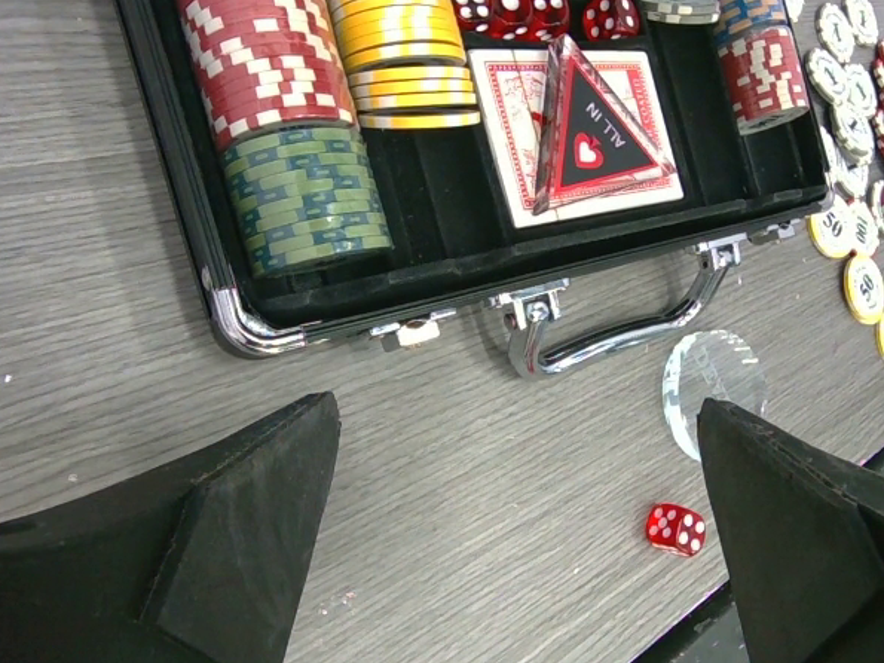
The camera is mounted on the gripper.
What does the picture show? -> An open black case of poker chips, cards and dice sits on a grey wood-grain surface, with a few loose game pieces around it and dark gripper fingers in front.
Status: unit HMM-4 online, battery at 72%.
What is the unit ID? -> HMM-4
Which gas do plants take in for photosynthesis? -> Carbon dioxide
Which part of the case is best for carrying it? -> Handle
Which side would I find the loose red die @ (675,529) on relative to my fingers, left or right? Return JSON. -> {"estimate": "right"}
